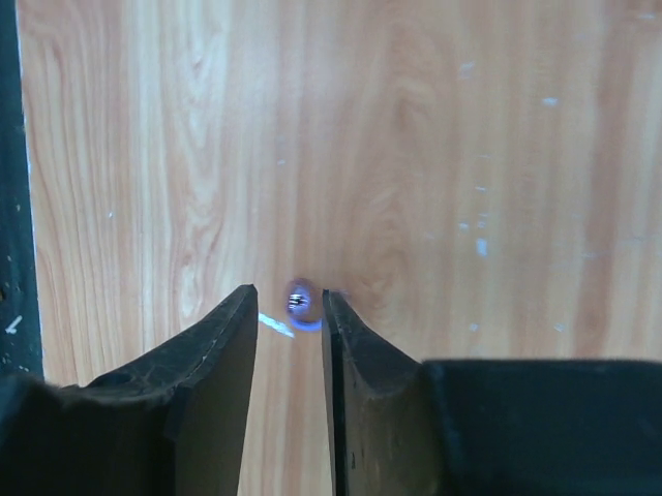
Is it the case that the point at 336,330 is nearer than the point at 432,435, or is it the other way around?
the point at 432,435

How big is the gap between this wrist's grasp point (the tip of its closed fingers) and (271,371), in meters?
0.081

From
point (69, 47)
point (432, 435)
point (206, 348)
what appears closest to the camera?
point (432, 435)

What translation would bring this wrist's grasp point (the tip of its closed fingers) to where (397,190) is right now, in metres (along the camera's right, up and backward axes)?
(0.044, 0.043, -0.055)

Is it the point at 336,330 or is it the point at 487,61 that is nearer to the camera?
the point at 336,330

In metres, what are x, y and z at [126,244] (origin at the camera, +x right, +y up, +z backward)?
(-0.097, 0.002, -0.204)

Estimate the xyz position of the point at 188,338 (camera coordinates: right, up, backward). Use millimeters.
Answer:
(-32, -20, -99)

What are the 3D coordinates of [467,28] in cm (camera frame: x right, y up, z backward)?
(5.8, 9.5, -19.3)

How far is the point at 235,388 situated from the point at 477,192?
0.472 feet

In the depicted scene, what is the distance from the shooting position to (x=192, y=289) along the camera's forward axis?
0.683ft

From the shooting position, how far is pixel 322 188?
0.202m

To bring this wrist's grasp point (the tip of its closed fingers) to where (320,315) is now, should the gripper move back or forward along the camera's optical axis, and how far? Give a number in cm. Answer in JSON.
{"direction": "forward", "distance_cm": 6.3}

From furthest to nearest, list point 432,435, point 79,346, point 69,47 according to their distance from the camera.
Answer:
1. point 79,346
2. point 69,47
3. point 432,435

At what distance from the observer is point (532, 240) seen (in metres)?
0.209

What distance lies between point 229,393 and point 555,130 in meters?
0.180

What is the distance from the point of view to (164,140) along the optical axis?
0.197 m

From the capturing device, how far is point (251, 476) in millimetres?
224

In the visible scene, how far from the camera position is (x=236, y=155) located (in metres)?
0.199

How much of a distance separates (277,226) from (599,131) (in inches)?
5.89

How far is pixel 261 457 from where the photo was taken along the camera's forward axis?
0.223m

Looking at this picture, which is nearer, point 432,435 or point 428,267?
point 432,435

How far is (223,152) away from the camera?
0.199 m

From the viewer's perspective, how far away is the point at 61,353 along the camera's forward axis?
0.211 metres

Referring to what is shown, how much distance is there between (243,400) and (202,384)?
0.051 meters

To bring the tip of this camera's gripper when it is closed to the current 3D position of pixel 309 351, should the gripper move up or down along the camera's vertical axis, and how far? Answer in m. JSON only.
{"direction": "down", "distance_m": 0.033}
